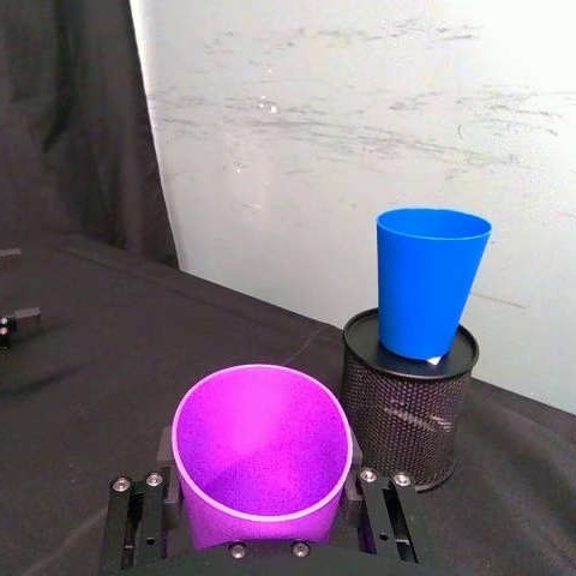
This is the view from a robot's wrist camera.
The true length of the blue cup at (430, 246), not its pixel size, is 3.7 in.
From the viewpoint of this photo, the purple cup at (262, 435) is 6.5 in away.
